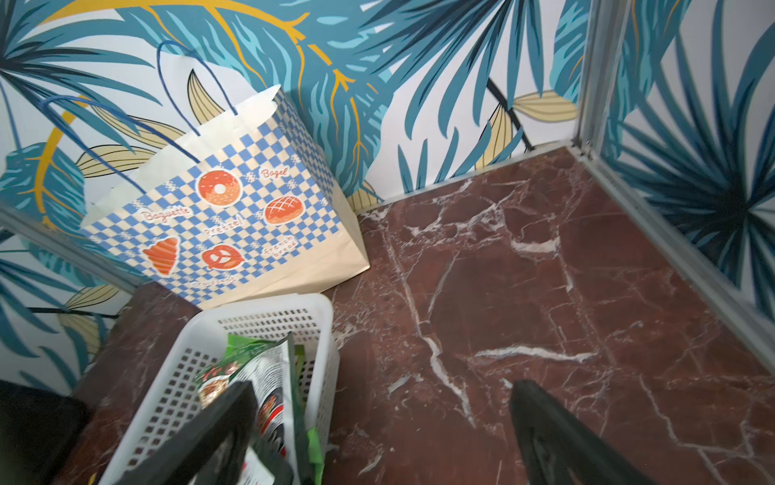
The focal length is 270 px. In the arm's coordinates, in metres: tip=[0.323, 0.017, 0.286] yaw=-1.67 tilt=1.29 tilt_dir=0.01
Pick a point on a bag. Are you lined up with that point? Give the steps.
Bag: pixel (232, 221)
Going straight down, the gripper lands: below the picture
Offset right in the picture ≈ -0.235 m
Offset up in the picture ≈ 0.243 m
Picture right, in the arm's axes = (cos(yaw), sin(yaw)) = (cos(-1.67), sin(-1.67)) = (-0.099, -0.995)
Picture up, in the arm's axes = (-sin(yaw), cos(yaw)) = (0.995, -0.099)
Move = offset right * picture right + offset up * picture up = -0.235 * (-0.099, -0.995) + 0.243 * (0.995, -0.099) = (0.265, 0.210) m
Goal = tip + move = (0.323, 0.017) + (0.265, 0.210) = (0.588, 0.227) m
Distance to move = sqrt(0.265^2 + 0.210^2) = 0.338 m
Lined up (within 0.02 m)? 0.338 >= 0.02, so no
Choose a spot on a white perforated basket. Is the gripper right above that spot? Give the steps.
White perforated basket: pixel (300, 314)
Going straight down, the gripper lands: below the picture
Offset right in the picture ≈ -0.186 m
Offset up in the picture ≈ 0.171 m
Picture right, in the arm's axes = (cos(yaw), sin(yaw)) = (cos(-1.67), sin(-1.67)) = (-0.099, -0.995)
Picture up, in the arm's axes = (-sin(yaw), cos(yaw)) = (0.995, -0.099)
Move = offset right * picture right + offset up * picture up = -0.186 * (-0.099, -0.995) + 0.171 * (0.995, -0.099) = (0.189, 0.168) m
Goal = tip + move = (0.323, 0.017) + (0.189, 0.168) = (0.512, 0.185) m
Distance to move = sqrt(0.189^2 + 0.168^2) = 0.253 m
Lined up (within 0.02 m)? 0.253 >= 0.02, so no
